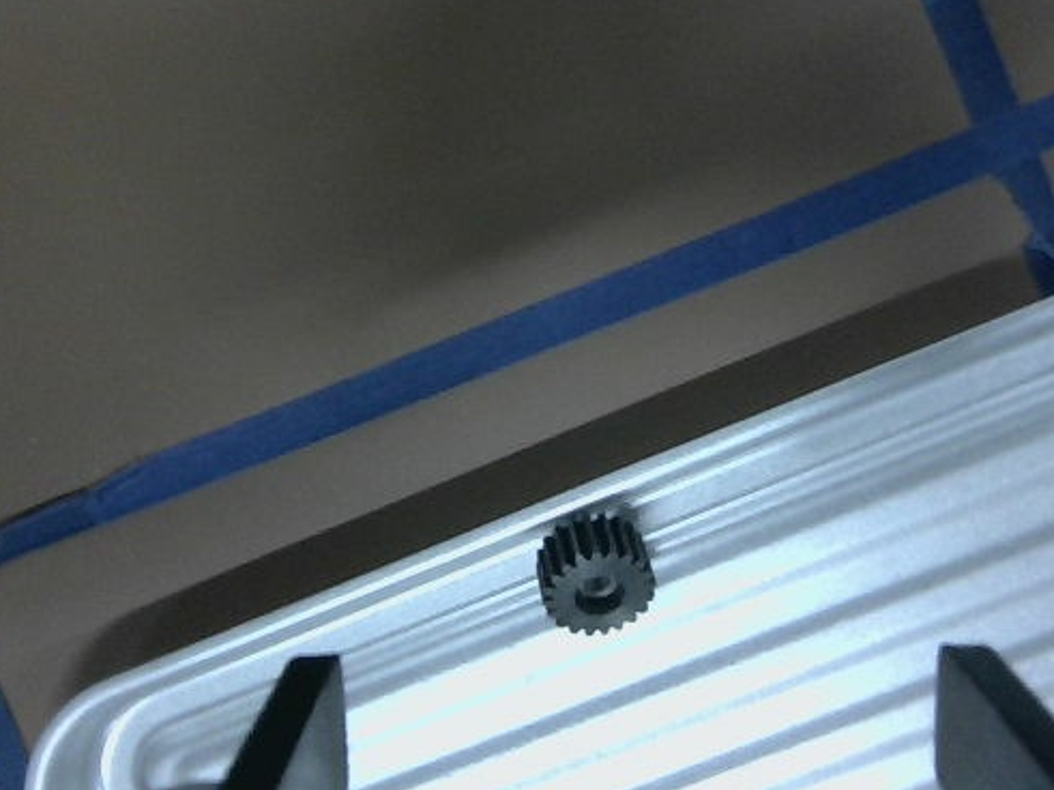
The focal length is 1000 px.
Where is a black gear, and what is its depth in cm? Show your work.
Pixel: (595, 576)
Edges: (577, 519), (610, 628)
Size in pixels = sqrt((610 - 577)^2 + (628 - 519)^2) = 114 px
True size ≈ 2.2 cm
Distance from the camera = focal length * true size / size in pixels = 1000 * 2.2 / 114 = 19.3 cm
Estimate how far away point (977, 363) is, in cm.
19.7
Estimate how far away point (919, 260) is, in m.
0.199
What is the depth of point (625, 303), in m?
0.203
